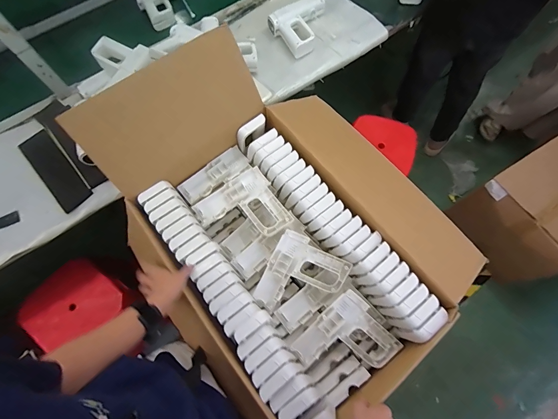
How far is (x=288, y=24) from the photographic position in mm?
1107

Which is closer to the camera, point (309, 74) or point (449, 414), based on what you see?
point (309, 74)

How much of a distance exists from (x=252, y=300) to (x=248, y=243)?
167 millimetres

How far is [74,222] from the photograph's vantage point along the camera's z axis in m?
0.911

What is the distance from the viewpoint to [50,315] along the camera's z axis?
1.067 metres

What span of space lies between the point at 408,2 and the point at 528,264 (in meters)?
1.141

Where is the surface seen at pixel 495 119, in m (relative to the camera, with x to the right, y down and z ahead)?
(1.266, -0.524, 1.838)

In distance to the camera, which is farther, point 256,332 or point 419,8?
point 419,8

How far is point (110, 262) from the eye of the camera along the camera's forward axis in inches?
43.00

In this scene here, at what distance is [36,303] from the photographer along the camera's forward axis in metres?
1.026

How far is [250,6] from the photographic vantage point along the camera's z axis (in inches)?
43.78

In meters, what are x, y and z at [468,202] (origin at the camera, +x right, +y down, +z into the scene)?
(0.921, -0.034, 1.528)

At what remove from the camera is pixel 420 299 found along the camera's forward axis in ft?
2.266

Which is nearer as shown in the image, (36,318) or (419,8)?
(36,318)

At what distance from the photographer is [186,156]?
881 mm

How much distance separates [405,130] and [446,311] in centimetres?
78.7

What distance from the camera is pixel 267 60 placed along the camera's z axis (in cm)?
115.1

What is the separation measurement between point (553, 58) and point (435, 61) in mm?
608

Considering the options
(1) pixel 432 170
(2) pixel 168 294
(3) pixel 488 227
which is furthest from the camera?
(1) pixel 432 170

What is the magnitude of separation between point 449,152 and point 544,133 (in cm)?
45.9

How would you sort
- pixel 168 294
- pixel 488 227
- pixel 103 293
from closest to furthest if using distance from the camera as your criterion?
pixel 168 294, pixel 103 293, pixel 488 227

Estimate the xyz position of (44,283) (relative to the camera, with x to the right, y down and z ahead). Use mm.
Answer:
(-746, 234, 1000)

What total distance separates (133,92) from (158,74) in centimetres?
7.3
